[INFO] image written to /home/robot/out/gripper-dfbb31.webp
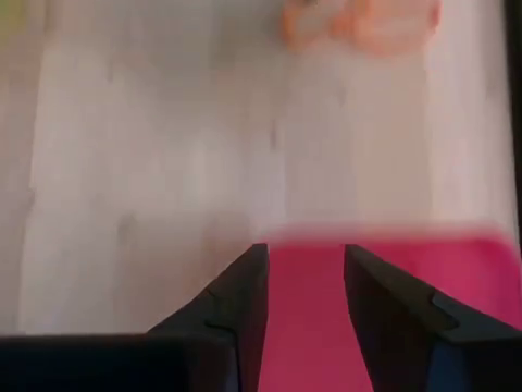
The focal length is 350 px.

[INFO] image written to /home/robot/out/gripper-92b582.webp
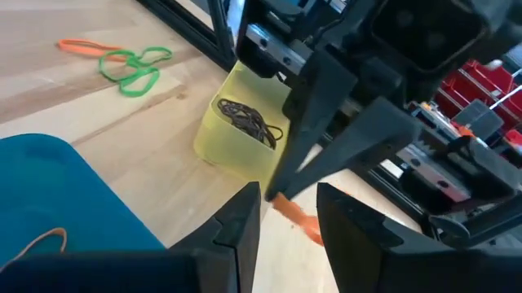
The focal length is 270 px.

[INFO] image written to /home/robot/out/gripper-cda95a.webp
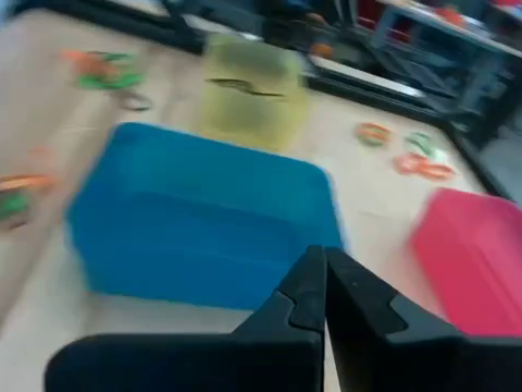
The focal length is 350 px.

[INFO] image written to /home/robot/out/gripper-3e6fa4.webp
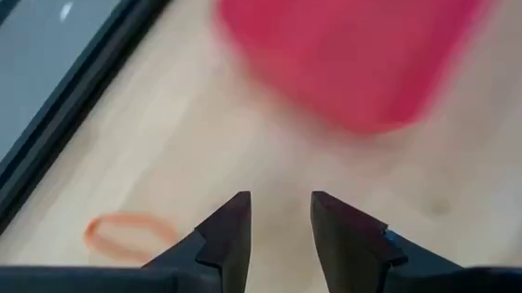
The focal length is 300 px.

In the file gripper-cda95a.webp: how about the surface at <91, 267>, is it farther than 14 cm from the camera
Yes.
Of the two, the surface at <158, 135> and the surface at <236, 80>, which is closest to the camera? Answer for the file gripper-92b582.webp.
The surface at <158, 135>.
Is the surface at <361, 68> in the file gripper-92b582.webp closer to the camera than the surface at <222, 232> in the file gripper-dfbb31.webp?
Yes.
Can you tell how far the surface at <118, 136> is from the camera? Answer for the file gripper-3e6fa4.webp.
About 22.3 cm.
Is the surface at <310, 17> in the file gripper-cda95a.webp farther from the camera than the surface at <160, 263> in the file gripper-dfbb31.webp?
Yes.
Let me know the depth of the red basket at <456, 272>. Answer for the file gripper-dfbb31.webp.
About 18.8 cm.
